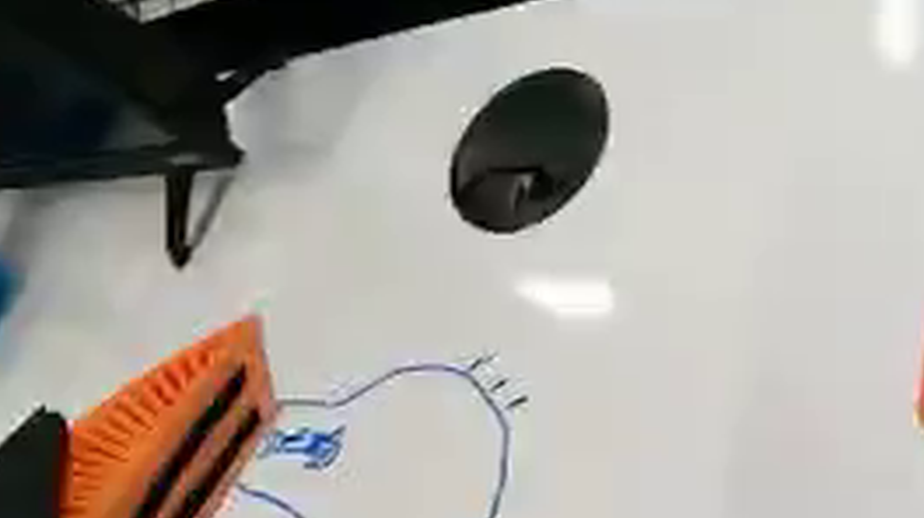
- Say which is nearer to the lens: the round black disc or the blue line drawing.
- the blue line drawing
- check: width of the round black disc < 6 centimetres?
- no
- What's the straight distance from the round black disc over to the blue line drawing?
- 14.9 centimetres
